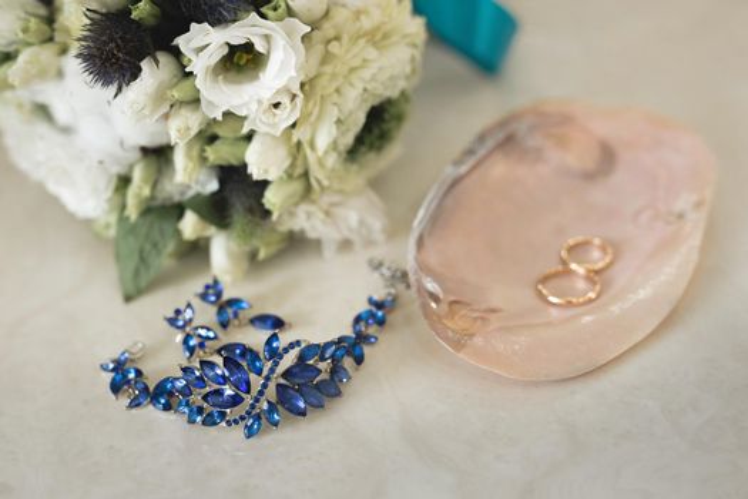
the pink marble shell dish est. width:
110mm
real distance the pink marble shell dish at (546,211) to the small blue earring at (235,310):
112mm
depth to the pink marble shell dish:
488mm
